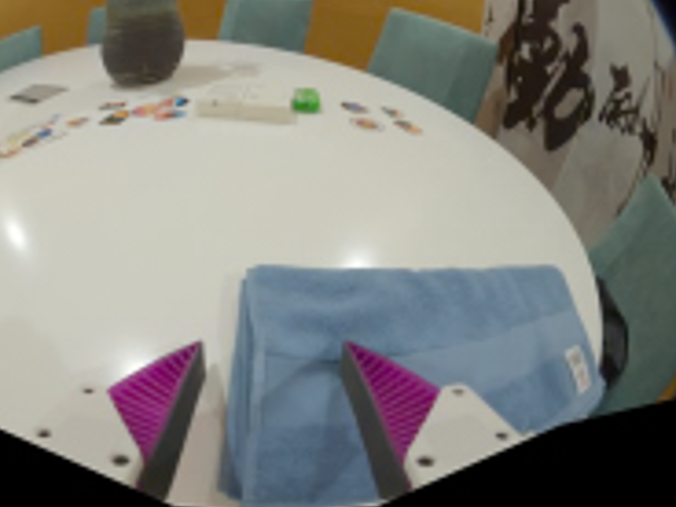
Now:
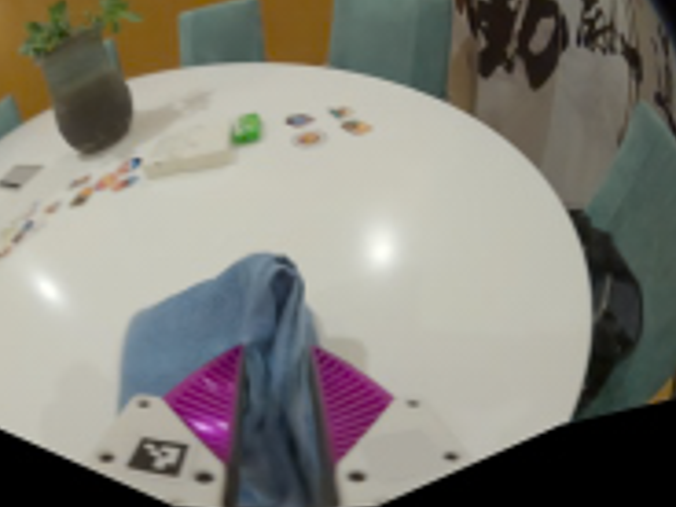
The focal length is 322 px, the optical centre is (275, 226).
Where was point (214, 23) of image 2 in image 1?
[263, 10]
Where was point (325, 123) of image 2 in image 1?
[379, 116]
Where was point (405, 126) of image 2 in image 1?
[451, 139]
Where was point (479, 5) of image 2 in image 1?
[519, 62]
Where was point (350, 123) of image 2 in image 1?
[403, 122]
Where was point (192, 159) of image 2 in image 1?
[252, 109]
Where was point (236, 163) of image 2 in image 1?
[295, 125]
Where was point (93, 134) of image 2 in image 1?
[139, 64]
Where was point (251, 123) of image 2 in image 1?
[312, 95]
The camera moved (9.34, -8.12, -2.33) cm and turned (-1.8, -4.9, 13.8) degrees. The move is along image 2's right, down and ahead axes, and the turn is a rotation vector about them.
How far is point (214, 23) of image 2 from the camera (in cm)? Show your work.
Match in image 1: (263, 10)
Lens distortion: too large to triangulate
Depth by eye ≈ 133.2 cm
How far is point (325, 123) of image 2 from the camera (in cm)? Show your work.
Match in image 1: (379, 116)
Lens distortion: too large to triangulate
Depth by eye ≈ 55.4 cm
